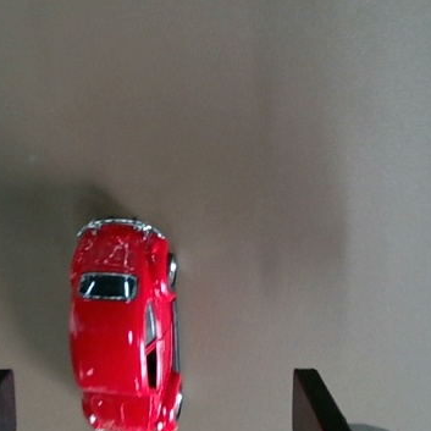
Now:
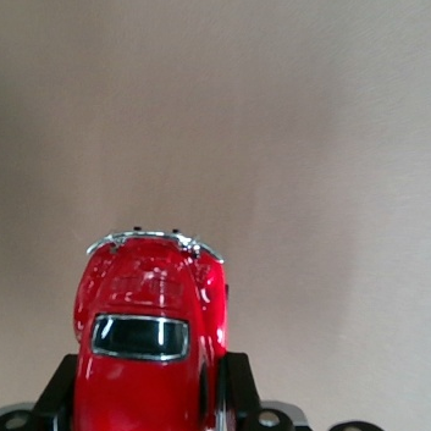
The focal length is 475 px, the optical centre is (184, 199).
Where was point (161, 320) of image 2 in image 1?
moved
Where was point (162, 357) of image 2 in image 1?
moved
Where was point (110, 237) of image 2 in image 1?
moved
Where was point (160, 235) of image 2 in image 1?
moved
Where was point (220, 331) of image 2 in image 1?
moved
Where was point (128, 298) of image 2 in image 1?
moved
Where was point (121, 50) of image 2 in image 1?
out of view
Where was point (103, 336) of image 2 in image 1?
moved
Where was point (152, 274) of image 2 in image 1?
moved
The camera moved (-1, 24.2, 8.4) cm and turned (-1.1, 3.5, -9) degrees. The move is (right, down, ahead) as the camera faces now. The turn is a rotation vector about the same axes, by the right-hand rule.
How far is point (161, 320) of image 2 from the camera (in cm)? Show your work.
In image 1: it moved, so can't triangulate
Estimated depth ≈ 12.7 cm
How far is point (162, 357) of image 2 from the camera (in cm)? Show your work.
In image 1: it moved, so can't triangulate
Estimated depth ≈ 12.4 cm
